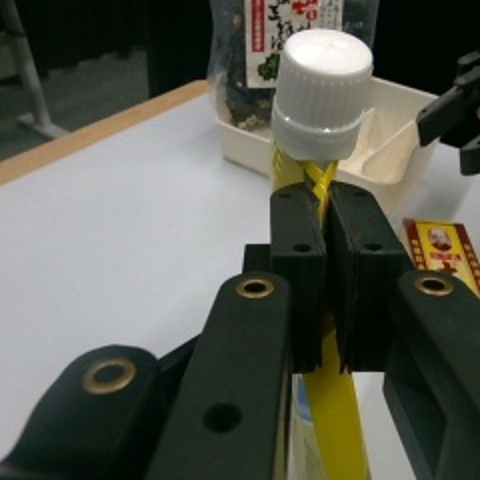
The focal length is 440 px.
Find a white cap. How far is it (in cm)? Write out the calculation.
Location: (321, 99)
Edge pixels: (309, 159), (333, 31)
Size in the image = √((333 - 309)² + (159 - 31)²) = 130 px
True size ≈ 3.2 cm
Depth = focal length · true size / size in the image = 440 · 3.2 / 130 = 10.8 cm
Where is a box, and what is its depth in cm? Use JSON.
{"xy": [385, 165], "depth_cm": 45.2}
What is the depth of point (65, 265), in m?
0.36
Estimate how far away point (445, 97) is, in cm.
28.9
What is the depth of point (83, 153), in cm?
49.8
